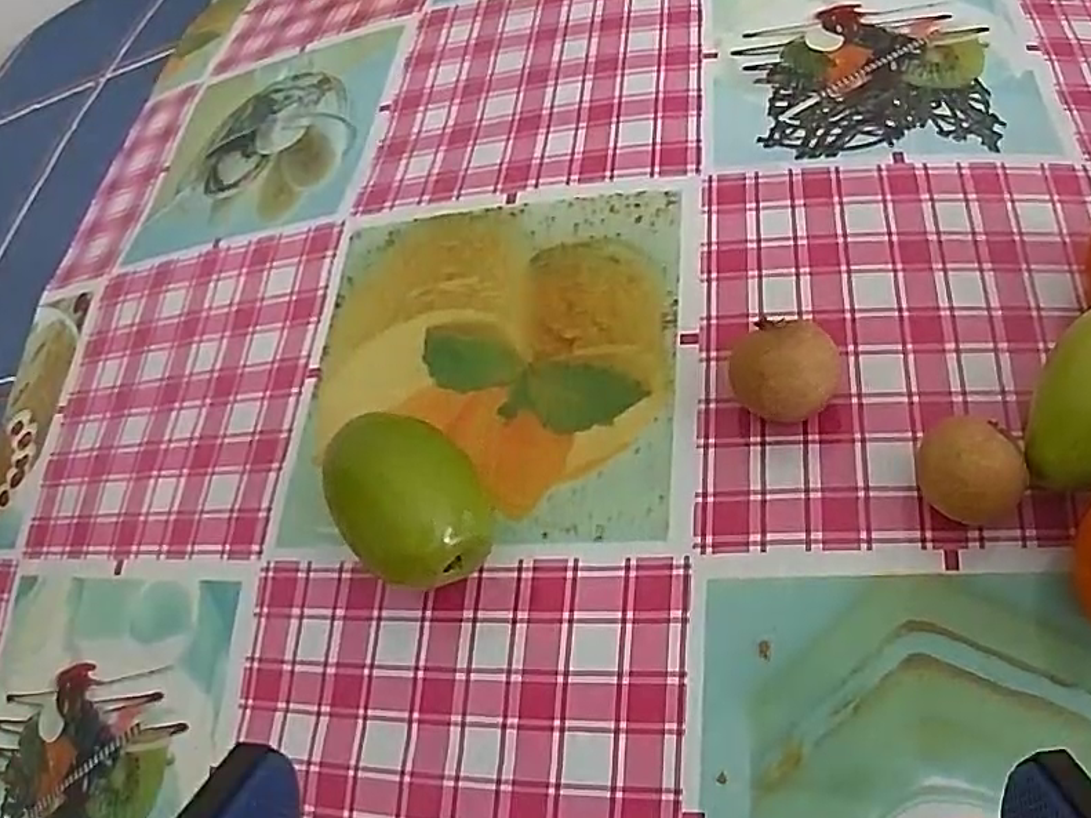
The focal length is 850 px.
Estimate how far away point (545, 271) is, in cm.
24.8
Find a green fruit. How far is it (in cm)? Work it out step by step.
Pixel: (403, 493)
Edge pixels: (340, 531), (472, 465)
Apparent size = √((472 − 340)² + (531 − 465)²) = 148 px
True size ≈ 3.6 cm
Depth = focal length × true size / apparent size = 850 × 3.6 / 148 = 20.7 cm
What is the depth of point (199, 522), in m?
0.238
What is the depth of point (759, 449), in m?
0.211
